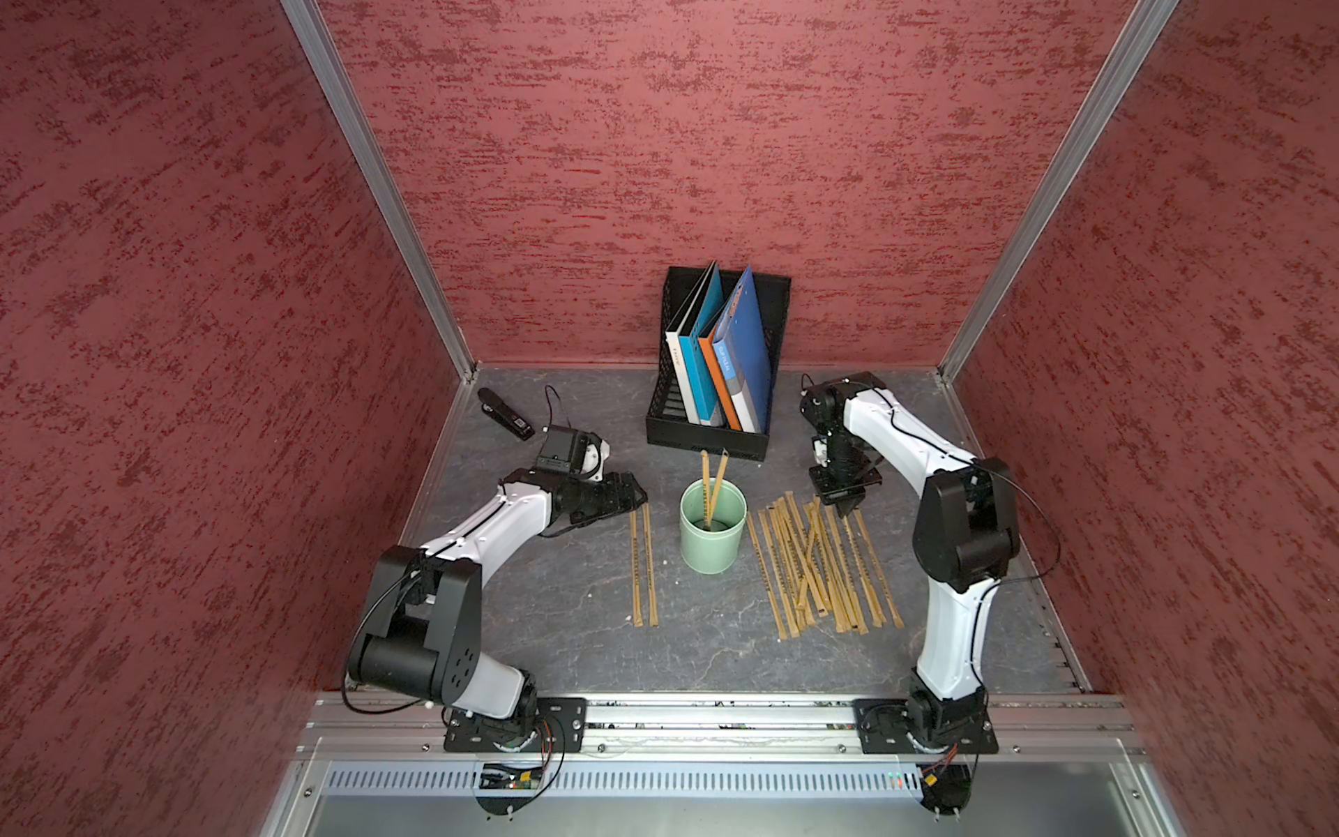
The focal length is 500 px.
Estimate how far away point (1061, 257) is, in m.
0.908
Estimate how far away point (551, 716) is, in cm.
76.2
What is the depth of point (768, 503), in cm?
100.4
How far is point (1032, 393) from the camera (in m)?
0.982
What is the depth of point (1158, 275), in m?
0.724
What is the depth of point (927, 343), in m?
1.210
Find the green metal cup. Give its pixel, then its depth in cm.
(715, 550), 86.7 cm
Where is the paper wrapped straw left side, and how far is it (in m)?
(653, 621), 0.854 m
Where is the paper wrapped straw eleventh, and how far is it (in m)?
(821, 609), 0.849 m
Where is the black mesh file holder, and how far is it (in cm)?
(667, 423), 102.4 cm
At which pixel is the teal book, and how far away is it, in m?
(697, 373), 0.911 m
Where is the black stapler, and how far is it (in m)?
(492, 403), 1.110 m
